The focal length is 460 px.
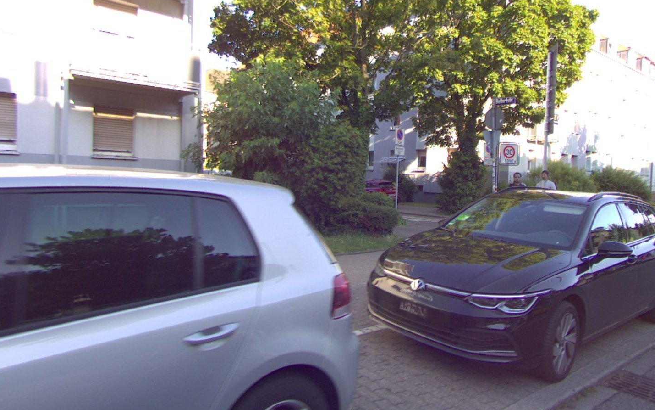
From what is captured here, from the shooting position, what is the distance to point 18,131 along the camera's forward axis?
11098 millimetres

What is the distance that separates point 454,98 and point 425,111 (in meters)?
1.70

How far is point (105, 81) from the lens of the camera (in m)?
12.1

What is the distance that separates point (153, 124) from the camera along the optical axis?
13.0 metres

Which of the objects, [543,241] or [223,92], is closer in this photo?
[543,241]

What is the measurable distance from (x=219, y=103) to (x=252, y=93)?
1.28 metres

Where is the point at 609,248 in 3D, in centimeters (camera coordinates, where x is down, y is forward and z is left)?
(36, 390, -243)

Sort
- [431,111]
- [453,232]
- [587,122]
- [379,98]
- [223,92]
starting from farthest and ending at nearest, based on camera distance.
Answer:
1. [587,122]
2. [431,111]
3. [379,98]
4. [223,92]
5. [453,232]

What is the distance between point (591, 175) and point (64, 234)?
97.1 ft

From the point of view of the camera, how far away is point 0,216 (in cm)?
147

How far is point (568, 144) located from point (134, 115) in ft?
86.0

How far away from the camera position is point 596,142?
106ft

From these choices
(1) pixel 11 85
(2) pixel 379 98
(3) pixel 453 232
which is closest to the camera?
(3) pixel 453 232

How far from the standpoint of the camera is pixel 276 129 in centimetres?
1041

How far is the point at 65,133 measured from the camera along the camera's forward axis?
1171cm

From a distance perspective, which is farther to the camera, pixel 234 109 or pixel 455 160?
pixel 455 160

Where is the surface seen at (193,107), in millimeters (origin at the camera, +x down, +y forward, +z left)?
(-2379, 11544, 3392)

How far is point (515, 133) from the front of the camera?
81.5 ft

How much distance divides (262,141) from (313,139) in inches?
45.9

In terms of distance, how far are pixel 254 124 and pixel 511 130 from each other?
15591 millimetres

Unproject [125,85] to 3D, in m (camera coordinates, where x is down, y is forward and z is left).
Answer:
(-3.13, 12.42, 5.50)

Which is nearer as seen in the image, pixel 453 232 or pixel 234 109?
pixel 453 232

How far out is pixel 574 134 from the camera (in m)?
29.2
